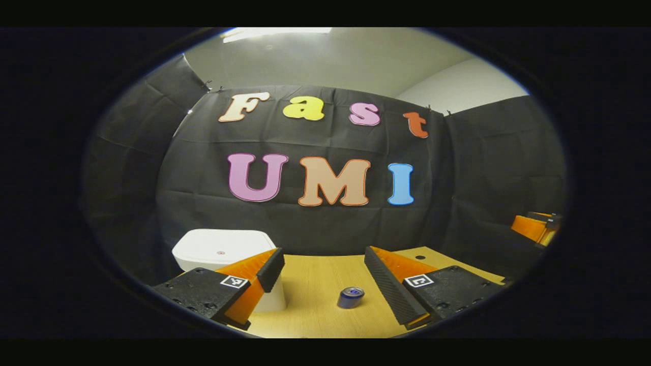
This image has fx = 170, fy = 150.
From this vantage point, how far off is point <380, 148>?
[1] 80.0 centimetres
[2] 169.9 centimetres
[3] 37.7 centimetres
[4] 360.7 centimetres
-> 1
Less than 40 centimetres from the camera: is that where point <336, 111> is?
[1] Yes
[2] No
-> 2
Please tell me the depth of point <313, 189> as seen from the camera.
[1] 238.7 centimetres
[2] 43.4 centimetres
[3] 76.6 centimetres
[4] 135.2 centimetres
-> 3
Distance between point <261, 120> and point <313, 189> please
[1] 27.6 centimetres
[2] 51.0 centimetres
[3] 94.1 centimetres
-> 2
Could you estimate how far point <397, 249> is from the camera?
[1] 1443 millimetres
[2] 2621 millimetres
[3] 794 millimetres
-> 3
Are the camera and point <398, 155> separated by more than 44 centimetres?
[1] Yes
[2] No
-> 1
